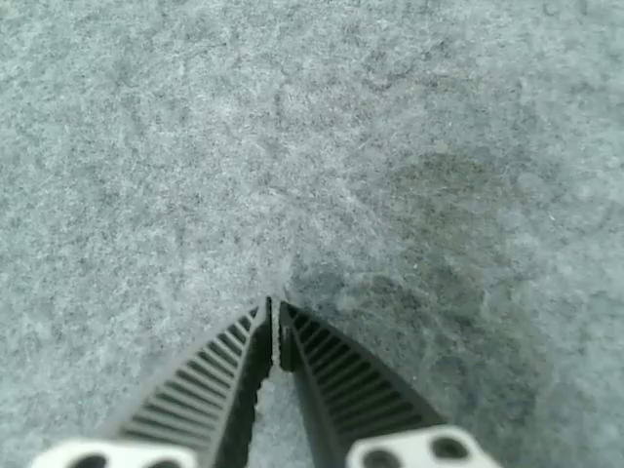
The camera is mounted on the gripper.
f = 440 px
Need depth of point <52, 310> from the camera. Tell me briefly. Roughly 15.4 centimeters from the viewpoint.
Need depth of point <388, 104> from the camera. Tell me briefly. Roughly 16.2 centimeters from the viewpoint.
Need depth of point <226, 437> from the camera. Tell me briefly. Roughly 8.0 centimeters from the viewpoint.
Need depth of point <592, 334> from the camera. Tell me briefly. Roughly 13.6 centimeters from the viewpoint.
